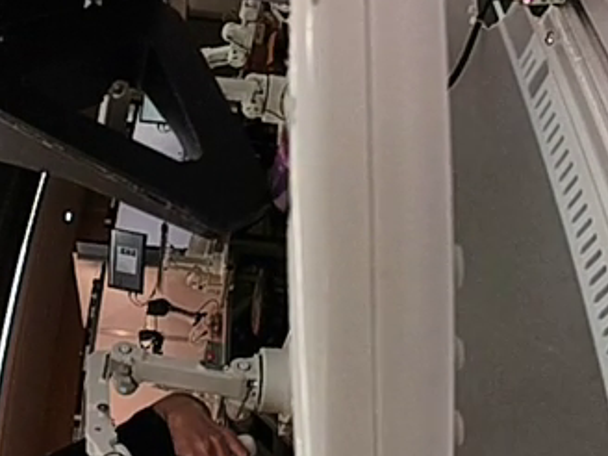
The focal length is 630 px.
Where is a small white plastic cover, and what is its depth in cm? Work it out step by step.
Location: (369, 125)
Endpoints: (293, 313), (453, 313)
Size in the image = 453 - 293 = 160 px
Real size ≈ 1.5 cm
Distance = focal length · real size / size in the image = 630 · 1.5 / 160 = 5.9 cm
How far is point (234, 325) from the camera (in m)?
3.28
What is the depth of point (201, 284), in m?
3.43
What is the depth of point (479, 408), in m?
0.47
